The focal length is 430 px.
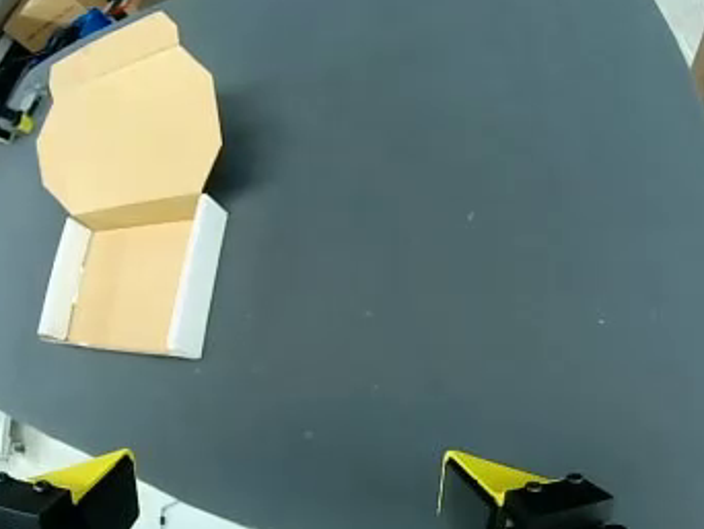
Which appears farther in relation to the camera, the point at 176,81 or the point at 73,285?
the point at 73,285

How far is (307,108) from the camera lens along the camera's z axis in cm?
42.3

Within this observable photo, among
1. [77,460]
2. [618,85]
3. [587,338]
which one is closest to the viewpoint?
[587,338]

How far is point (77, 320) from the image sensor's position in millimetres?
410

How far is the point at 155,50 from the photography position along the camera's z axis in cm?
33.3

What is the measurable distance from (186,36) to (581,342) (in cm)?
62.7

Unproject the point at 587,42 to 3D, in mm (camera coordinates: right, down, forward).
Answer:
(259, -236, 368)

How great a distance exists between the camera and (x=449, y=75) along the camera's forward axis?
0.393 metres

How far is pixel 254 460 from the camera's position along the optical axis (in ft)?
1.028

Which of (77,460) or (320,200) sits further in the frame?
(77,460)

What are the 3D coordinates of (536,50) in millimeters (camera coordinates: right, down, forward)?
(196, -219, 379)

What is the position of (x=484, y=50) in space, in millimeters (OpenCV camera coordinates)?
(143, -219, 394)

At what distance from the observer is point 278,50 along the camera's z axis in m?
0.471

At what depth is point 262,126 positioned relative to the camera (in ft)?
1.413

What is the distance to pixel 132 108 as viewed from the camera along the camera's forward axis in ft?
1.164

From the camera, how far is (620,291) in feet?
0.941

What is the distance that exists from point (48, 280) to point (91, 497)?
50.8 centimetres

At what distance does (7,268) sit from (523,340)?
0.664 m

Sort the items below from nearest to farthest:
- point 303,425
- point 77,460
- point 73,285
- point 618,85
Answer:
point 303,425
point 618,85
point 73,285
point 77,460

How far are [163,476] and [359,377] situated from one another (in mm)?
200

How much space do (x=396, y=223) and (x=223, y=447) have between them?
0.233 m

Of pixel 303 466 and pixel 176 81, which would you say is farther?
pixel 176 81

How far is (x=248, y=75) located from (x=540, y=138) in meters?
0.330
